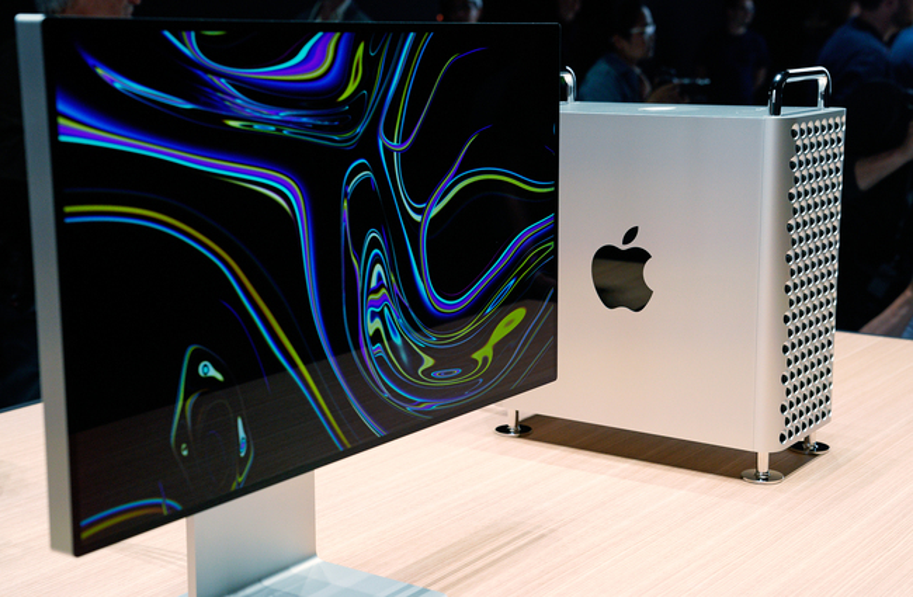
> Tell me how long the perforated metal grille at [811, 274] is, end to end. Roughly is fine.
0.4 m
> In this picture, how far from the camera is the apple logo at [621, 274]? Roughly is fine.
2.1 m
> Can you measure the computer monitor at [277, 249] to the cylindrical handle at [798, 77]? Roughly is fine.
0.9 m
